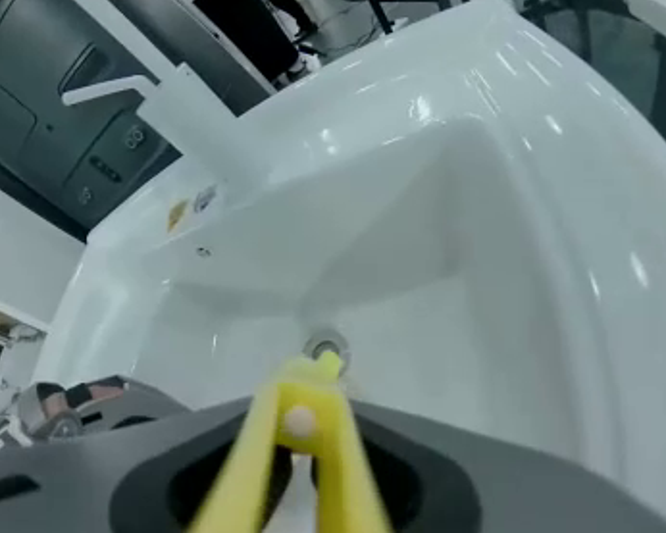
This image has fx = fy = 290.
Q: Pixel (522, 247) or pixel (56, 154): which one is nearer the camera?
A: pixel (522, 247)
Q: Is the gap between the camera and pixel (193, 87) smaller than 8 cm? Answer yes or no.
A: no
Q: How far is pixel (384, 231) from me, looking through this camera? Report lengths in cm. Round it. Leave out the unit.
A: 25
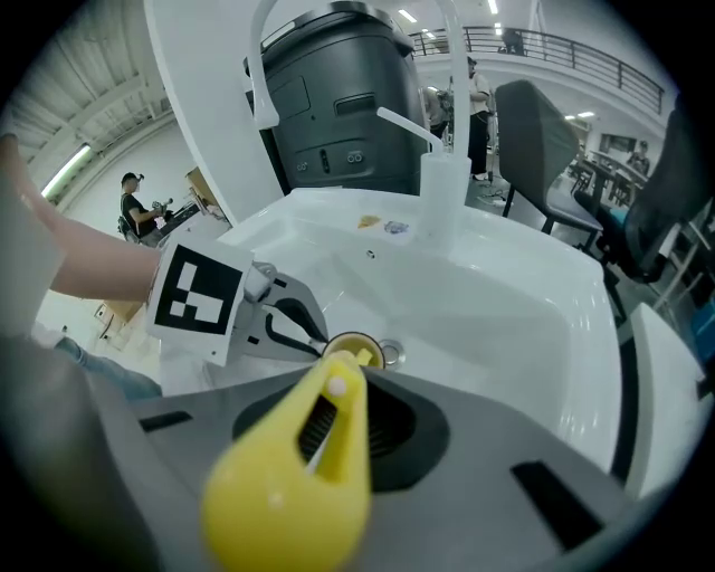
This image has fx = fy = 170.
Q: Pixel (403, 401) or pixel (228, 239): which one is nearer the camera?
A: pixel (403, 401)
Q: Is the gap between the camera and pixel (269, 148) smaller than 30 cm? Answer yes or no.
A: no
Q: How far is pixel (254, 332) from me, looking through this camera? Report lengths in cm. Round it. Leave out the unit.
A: 15
